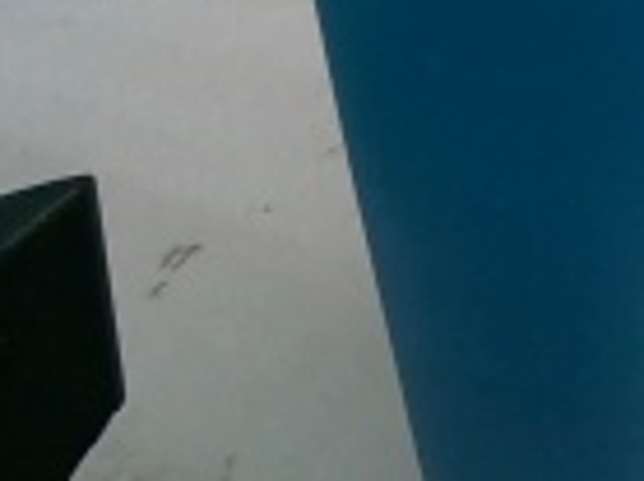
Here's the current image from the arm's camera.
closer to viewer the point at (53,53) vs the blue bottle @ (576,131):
the blue bottle @ (576,131)
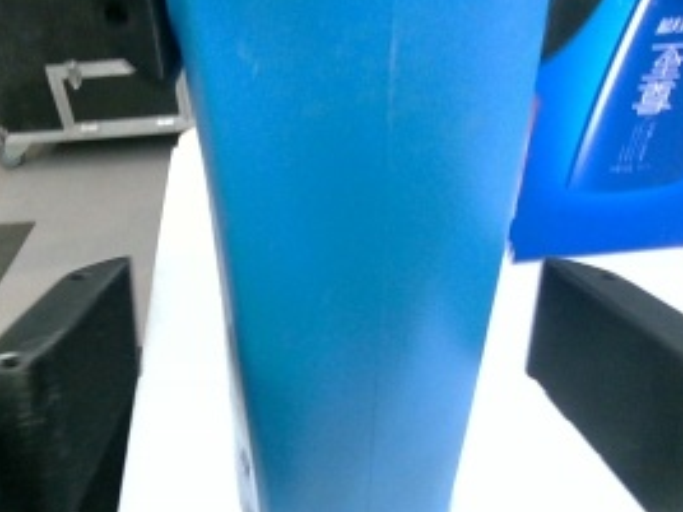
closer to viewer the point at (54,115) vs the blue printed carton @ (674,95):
the blue printed carton @ (674,95)
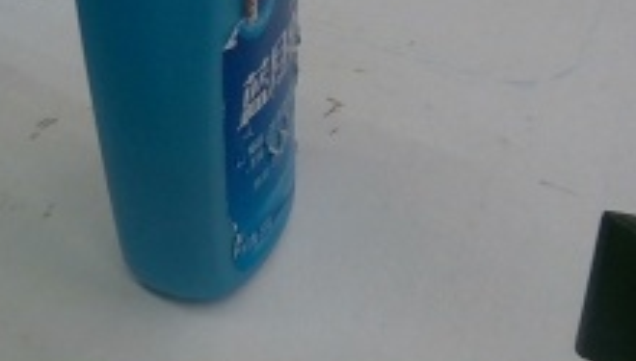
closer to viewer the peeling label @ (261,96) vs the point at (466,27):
the peeling label @ (261,96)
